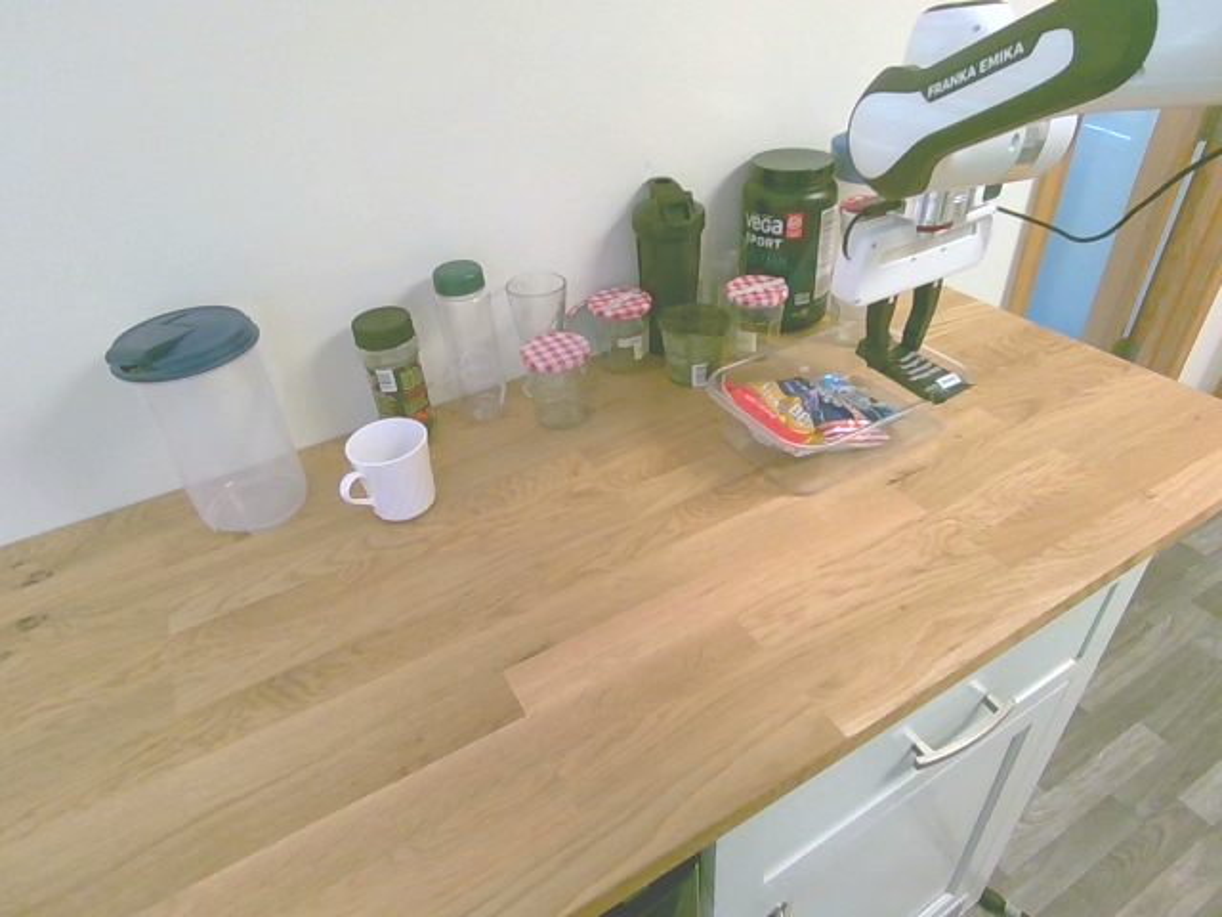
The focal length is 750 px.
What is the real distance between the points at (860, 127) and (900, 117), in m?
0.04
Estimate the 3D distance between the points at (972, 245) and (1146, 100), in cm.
35.8
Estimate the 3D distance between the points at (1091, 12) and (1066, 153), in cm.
19.9
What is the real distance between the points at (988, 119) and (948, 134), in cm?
3.4
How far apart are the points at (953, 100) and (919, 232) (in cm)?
22.3
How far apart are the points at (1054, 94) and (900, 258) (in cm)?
28.9
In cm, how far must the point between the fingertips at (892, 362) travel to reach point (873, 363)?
3.0
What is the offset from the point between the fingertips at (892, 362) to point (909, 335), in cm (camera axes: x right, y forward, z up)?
1.6, -0.8, 2.9
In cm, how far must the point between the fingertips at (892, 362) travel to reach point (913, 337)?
3.4
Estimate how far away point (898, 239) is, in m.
0.72
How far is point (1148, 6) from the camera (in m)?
0.40
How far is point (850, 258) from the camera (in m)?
0.72
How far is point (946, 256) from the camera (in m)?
0.77
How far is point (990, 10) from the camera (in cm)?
61.0
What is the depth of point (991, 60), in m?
0.48
